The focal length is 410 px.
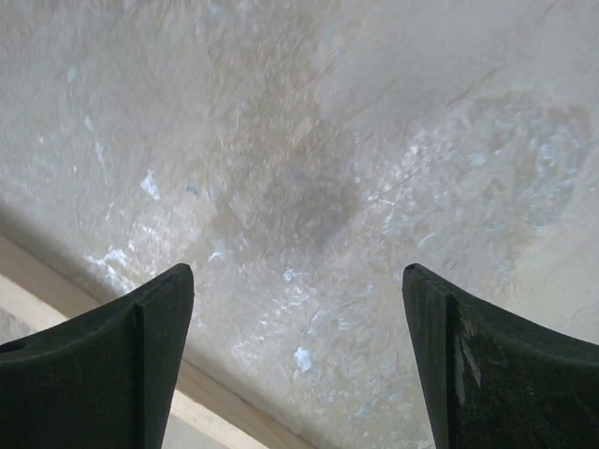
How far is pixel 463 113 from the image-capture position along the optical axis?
0.17 m

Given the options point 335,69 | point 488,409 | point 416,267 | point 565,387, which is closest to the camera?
point 565,387

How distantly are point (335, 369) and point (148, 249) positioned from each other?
0.383ft

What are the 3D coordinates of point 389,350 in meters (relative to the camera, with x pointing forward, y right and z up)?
(0.218, 0.049, -0.068)

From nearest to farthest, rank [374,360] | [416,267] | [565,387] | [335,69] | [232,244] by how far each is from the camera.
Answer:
[565,387]
[416,267]
[335,69]
[232,244]
[374,360]

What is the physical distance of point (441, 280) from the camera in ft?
0.40

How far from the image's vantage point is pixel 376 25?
160 mm

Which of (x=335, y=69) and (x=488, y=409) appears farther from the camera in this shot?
(x=335, y=69)

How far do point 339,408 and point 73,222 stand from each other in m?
0.17

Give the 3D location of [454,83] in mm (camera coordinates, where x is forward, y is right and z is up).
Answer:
(170, 65, 59)

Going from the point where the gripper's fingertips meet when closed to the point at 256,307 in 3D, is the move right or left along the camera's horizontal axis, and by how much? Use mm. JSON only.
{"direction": "left", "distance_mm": 21}

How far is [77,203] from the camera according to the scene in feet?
0.58

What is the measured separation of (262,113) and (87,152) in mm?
75

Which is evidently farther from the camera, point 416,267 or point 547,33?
point 547,33

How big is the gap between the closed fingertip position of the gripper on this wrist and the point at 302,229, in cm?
4.2

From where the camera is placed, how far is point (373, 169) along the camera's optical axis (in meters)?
0.18

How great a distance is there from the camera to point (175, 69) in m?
0.16

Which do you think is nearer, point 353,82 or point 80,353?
point 80,353

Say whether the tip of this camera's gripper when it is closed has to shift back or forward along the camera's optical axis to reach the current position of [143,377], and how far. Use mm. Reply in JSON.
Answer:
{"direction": "back", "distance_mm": 48}

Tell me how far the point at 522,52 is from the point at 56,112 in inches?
7.55

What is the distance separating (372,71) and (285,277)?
0.10 meters

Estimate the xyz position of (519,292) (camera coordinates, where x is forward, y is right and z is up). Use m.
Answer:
(0.210, 0.116, -0.036)

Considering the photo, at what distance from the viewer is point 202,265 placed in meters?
0.19

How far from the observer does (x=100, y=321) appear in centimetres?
9.0

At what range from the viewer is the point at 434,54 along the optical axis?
0.542 feet

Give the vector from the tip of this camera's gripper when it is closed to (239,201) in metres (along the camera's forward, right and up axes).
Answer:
(0.032, -0.026, 0.028)

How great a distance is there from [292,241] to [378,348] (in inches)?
3.10
